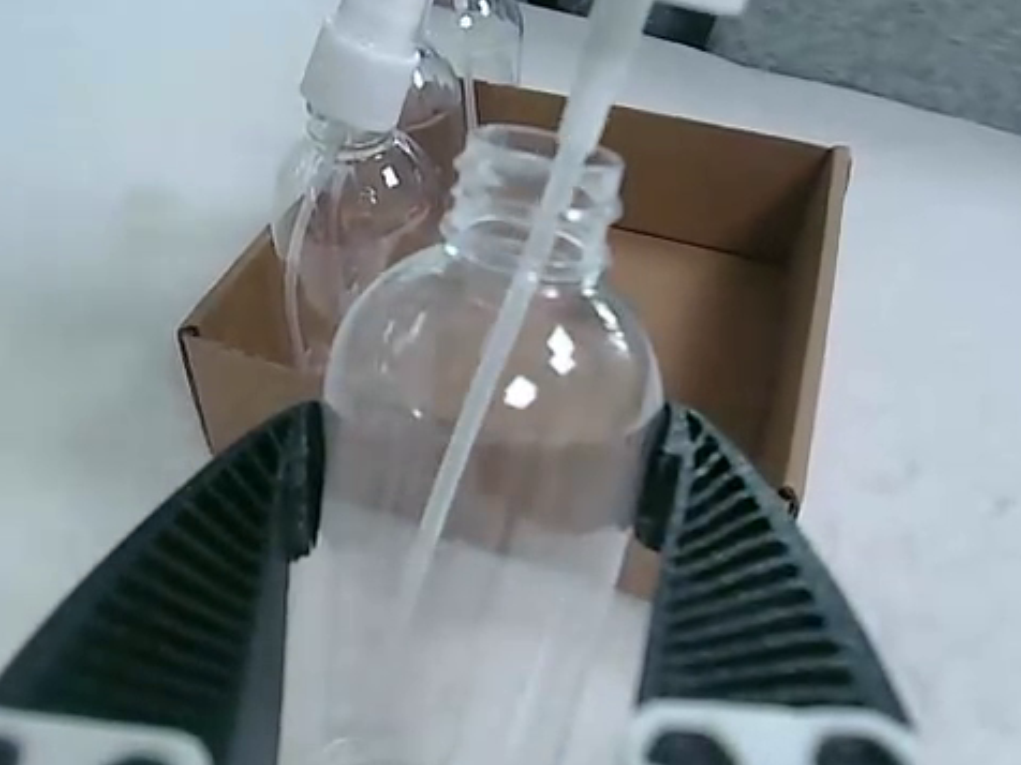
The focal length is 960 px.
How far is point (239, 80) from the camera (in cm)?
49.6
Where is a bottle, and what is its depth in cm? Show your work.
Location: (423, 639)
Edge pixels: (330, 466), (632, 519)
Size in the image = √((632 - 330)² + (519 - 466)²) = 307 px
True size ≈ 4.1 cm
Depth = focal length × true size / size in the image = 960 × 4.1 / 307 = 12.8 cm
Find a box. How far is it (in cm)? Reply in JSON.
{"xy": [728, 232], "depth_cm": 34.5}
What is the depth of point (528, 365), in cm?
11.5
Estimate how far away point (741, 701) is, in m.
0.083
